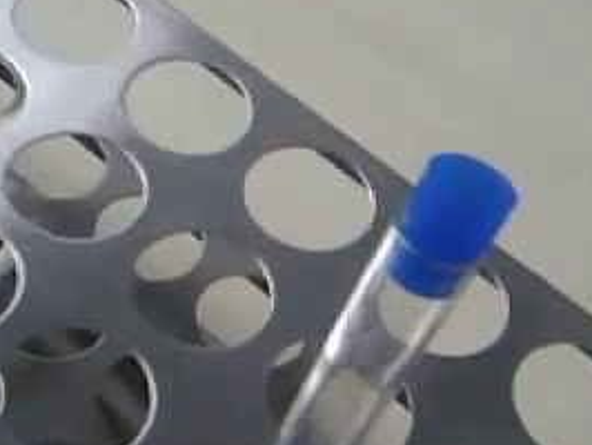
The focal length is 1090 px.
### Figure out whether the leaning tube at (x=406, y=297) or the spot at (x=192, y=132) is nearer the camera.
leaning tube at (x=406, y=297)

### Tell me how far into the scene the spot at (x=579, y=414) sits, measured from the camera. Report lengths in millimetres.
273

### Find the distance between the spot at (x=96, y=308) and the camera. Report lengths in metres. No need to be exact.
0.15

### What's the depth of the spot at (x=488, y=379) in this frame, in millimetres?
161

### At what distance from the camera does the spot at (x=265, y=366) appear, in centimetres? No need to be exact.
15

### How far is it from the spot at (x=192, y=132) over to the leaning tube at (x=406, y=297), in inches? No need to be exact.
7

